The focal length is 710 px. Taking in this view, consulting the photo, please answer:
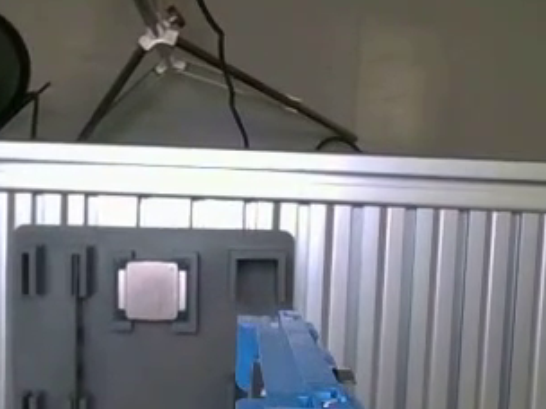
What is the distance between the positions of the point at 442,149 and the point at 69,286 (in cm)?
98.9

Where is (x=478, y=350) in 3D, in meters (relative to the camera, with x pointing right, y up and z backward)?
(0.154, -0.111, -0.536)

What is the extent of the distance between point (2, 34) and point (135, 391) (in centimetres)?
92.0

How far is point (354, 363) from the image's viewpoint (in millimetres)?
527

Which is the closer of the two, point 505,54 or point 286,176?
point 286,176

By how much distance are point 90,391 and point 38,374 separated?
0.131 feet

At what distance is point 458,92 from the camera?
1.36m

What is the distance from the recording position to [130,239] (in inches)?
19.99

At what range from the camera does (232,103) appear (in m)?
1.23

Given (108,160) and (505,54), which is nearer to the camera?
(108,160)

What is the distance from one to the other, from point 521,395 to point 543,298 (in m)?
0.07

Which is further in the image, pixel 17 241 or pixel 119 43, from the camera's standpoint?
pixel 119 43

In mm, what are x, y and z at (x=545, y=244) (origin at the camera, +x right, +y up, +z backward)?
(204, -31, -544)

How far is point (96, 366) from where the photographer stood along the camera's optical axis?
50.4 centimetres

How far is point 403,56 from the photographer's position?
1361mm

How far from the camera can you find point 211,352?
0.51 metres

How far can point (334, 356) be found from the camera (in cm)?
52.4

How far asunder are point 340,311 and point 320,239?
0.182ft

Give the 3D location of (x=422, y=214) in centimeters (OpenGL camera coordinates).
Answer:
(11.1, -0.8, -53.7)

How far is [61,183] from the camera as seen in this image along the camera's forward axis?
1.693 feet

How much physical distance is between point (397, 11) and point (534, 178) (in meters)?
0.89
